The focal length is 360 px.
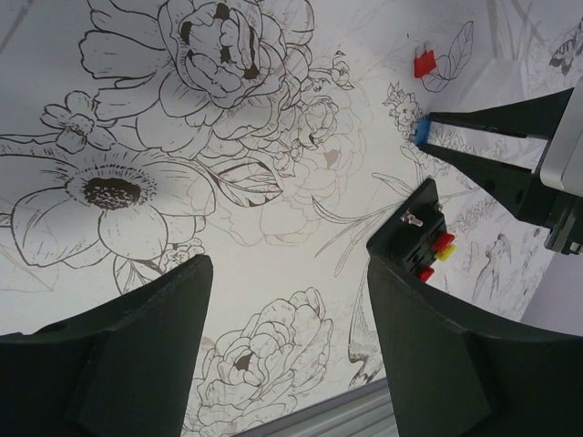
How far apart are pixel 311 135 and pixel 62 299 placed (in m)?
0.154

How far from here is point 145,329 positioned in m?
0.086

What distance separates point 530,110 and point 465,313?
0.159 metres

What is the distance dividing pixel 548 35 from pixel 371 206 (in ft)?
0.847

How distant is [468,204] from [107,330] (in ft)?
1.227

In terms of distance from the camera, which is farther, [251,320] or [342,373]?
[342,373]

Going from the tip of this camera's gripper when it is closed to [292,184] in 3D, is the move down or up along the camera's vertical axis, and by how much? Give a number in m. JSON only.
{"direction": "up", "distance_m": 0.039}

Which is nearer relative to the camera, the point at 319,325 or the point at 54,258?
the point at 54,258

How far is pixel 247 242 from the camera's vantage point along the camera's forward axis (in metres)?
0.213

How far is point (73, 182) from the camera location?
146 millimetres

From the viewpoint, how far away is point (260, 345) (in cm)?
25.6

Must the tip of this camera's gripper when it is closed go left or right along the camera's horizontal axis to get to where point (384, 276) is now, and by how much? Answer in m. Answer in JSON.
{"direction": "right", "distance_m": 0.038}

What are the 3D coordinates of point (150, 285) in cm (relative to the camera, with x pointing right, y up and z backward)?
(-4.3, -2.0, -10.8)

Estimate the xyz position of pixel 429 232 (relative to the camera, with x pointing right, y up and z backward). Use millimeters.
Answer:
(116, -11, -299)

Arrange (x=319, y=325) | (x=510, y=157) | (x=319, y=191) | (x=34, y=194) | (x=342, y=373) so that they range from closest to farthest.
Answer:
(x=34, y=194) < (x=319, y=191) < (x=319, y=325) < (x=342, y=373) < (x=510, y=157)

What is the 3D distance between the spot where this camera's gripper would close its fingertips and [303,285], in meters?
0.115

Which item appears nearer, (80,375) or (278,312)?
(80,375)

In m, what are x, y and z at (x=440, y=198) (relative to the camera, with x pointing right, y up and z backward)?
(0.138, 0.020, -0.330)

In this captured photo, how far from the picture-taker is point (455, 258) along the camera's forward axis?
403 millimetres

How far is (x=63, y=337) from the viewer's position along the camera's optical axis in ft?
0.211

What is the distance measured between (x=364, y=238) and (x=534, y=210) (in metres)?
0.123

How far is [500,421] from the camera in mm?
59

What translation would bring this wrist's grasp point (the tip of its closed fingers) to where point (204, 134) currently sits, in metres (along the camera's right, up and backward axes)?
(-0.036, 0.059, -0.022)

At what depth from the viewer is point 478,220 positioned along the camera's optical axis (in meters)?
0.402

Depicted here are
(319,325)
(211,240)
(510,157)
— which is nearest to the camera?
(211,240)

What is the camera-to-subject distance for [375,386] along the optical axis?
0.406 metres

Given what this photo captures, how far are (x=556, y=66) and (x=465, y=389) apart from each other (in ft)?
1.448
